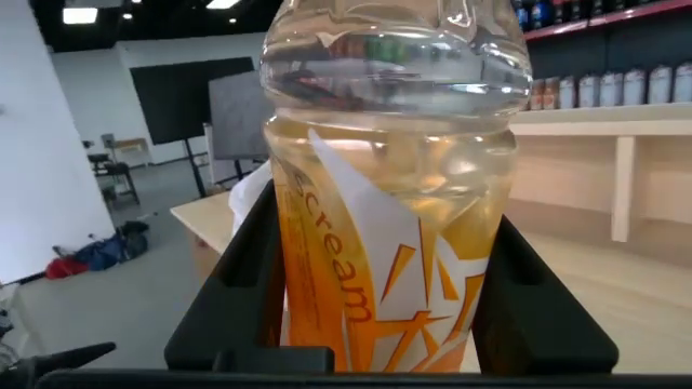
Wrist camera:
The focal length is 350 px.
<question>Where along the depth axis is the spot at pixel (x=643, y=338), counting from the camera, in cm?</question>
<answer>35.3 centimeters</answer>
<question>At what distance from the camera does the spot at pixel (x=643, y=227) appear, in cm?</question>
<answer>54.4 centimeters</answer>
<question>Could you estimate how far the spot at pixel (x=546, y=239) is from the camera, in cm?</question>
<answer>57.0 centimeters</answer>
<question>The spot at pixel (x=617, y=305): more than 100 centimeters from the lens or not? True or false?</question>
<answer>false</answer>
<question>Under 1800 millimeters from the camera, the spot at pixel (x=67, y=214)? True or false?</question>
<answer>false</answer>
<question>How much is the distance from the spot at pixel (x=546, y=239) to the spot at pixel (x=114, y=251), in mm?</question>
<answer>3139 millimeters</answer>
